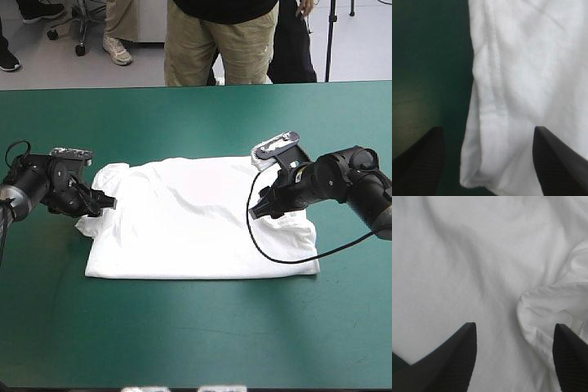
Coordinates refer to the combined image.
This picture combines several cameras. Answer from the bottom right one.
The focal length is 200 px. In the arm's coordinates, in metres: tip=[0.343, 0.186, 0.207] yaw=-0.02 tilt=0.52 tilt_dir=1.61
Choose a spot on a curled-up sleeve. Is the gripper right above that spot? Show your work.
Curled-up sleeve: at (575, 298)
Spot straight below the gripper: (516, 327)
Error right in the picture ≈ 0.063 m
Error up in the picture ≈ 0.033 m
Picture right, in the arm's axes = (cos(yaw), sin(yaw)) = (cos(-0.02), sin(-0.02)) = (1.000, -0.020)
Picture up, in the arm's axes = (-sin(yaw), cos(yaw)) = (0.020, 1.000)
Move = error right * picture right + error up * picture up = 0.063 * (1.000, -0.020) + 0.033 * (0.020, 1.000) = (0.064, 0.032) m
Target = tip + move = (0.343, 0.186) + (0.064, 0.032) = (0.407, 0.218) m
Length of the move = sqrt(0.064^2 + 0.032^2) = 0.072 m
Lined up (within 0.02 m)? 0.072 >= 0.02, so no
